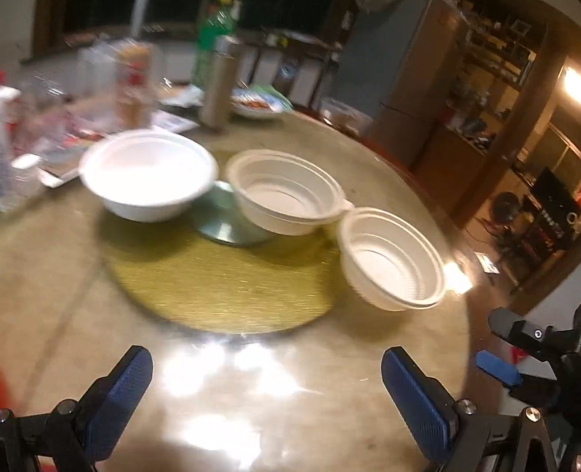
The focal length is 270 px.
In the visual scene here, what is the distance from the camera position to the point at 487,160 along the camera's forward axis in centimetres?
147.8

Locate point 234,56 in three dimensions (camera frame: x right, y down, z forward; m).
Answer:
(-0.091, -0.328, 0.412)

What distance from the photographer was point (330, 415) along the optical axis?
0.210 m

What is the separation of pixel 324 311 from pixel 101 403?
23.5cm

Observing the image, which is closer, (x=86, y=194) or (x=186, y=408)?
(x=186, y=408)

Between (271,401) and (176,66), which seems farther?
(176,66)

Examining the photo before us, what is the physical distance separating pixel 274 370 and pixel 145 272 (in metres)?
0.155

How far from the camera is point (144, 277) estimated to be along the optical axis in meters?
0.232

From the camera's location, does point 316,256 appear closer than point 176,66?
Yes

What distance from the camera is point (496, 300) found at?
1.461ft

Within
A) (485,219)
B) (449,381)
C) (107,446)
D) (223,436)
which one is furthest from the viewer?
(485,219)

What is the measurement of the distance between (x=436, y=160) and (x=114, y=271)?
2.070m

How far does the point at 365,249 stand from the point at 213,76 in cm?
39.6

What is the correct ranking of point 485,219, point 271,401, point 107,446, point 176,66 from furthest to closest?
point 485,219, point 176,66, point 271,401, point 107,446

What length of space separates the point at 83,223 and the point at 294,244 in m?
0.269

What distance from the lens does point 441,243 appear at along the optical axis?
1.657ft

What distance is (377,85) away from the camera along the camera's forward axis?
1323mm

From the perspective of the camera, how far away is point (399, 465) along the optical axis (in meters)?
0.184

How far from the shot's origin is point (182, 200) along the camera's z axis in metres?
0.242

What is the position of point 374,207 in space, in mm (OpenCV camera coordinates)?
(158, -56, 498)

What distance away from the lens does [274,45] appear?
1.283 meters

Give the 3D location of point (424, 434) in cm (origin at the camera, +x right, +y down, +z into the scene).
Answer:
(4.7, 6.4, 6.5)

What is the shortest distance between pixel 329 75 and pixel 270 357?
1894 millimetres
